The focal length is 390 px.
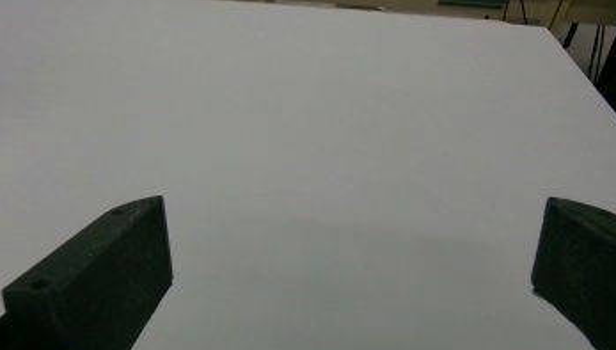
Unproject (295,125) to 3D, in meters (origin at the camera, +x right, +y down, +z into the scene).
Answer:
(-0.007, -0.028, 0.222)

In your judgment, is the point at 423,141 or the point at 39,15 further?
the point at 39,15

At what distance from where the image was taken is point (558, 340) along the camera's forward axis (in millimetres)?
123

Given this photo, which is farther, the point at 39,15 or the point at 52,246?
the point at 39,15

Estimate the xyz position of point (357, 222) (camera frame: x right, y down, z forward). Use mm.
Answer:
(21, 20, 163)

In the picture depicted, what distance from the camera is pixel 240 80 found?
10.42 inches

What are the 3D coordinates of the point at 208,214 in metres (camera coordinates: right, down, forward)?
(-0.043, 0.017, 0.167)

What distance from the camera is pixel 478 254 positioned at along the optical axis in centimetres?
15.0

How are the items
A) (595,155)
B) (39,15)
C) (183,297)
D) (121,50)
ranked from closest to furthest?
(183,297) → (595,155) → (121,50) → (39,15)

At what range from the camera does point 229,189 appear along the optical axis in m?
0.18

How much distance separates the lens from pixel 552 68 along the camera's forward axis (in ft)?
0.95

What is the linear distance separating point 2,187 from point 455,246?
0.20 metres

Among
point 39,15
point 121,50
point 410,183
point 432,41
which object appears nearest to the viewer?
point 410,183

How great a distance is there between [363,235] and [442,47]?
0.739ft

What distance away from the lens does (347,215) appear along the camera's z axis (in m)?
0.17

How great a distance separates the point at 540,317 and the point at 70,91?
0.28 meters

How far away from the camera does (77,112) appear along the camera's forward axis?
0.23 metres

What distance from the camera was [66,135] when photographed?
211 mm

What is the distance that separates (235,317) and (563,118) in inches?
8.90

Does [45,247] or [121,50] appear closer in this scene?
[45,247]

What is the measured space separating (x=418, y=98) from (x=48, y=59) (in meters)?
0.27

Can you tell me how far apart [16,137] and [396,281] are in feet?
0.69

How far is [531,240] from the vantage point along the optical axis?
15.6 cm
